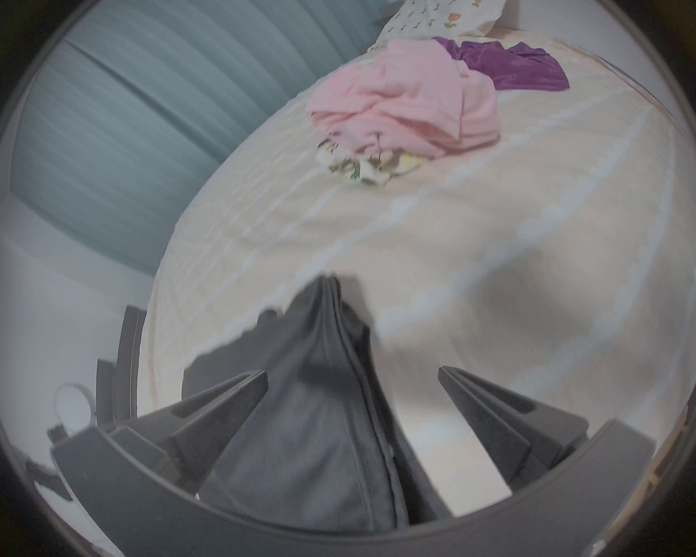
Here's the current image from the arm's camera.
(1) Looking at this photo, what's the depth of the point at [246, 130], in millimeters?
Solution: The point at [246, 130] appears at a camera distance of 976 millimeters.
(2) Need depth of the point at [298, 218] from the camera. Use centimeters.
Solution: The point at [298, 218] lies at roughly 21.6 centimeters from the camera.
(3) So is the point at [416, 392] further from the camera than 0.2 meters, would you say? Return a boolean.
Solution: False
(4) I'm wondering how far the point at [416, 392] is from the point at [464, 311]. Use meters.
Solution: The direct distance between the point at [464, 311] and the point at [416, 392] works out to 0.057 meters.
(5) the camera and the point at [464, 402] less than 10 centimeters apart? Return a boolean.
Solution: True
